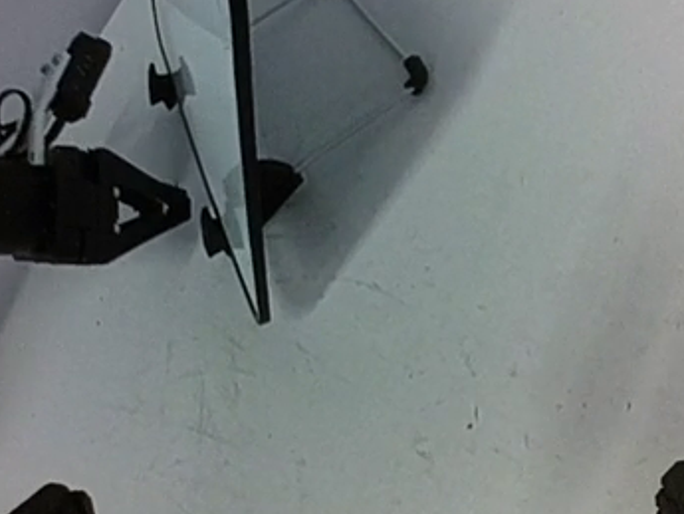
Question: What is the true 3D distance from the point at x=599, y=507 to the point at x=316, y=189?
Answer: About 24.2 cm.

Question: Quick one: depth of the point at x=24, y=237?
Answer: About 36.3 cm.

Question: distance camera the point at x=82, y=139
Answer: About 58.7 cm.

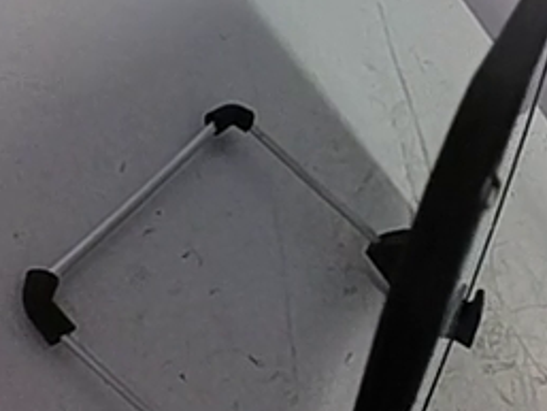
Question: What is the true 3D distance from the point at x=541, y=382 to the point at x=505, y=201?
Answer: About 14.7 cm.

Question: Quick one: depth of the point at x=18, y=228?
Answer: About 24.9 cm.

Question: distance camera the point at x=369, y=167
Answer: About 41.6 cm.

